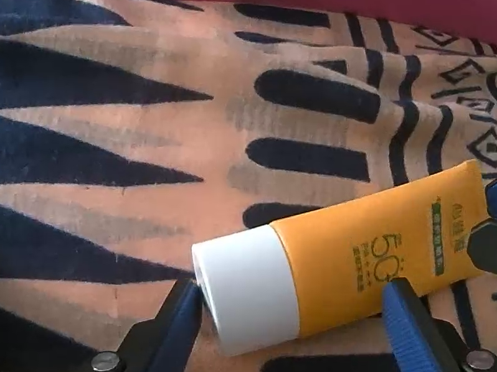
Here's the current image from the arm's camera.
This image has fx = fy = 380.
The white cap at (241, 270) measures 26 mm across.
Checking the patterned blanket at (89, 124) against the white cap at (241, 270), the one with less depth is the white cap.
The direct distance between the patterned blanket at (89, 124) and the white cap at (241, 270) works out to 91 mm.
The longest measurement of the white cap at (241, 270) is around 37 mm.
